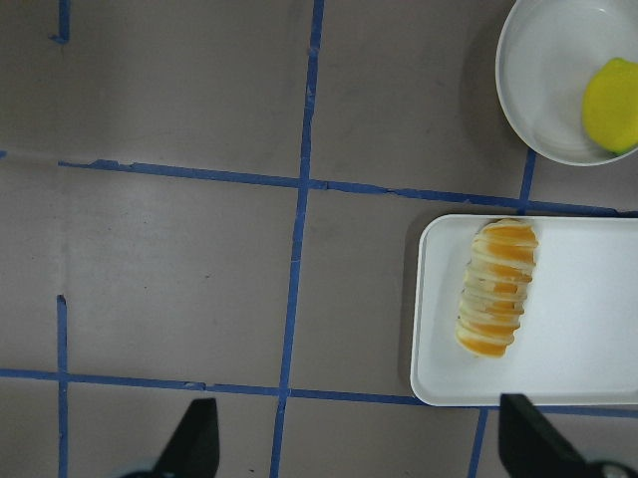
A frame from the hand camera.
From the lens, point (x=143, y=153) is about 47.1 centimeters away.
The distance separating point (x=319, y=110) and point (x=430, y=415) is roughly 37.2 centimeters.
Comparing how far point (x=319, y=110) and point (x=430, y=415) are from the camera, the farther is point (x=430, y=415).
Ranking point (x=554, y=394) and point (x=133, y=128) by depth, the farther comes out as point (x=554, y=394).
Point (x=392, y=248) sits 50.2 centimeters from the camera.
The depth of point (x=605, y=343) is 53.4 centimeters.
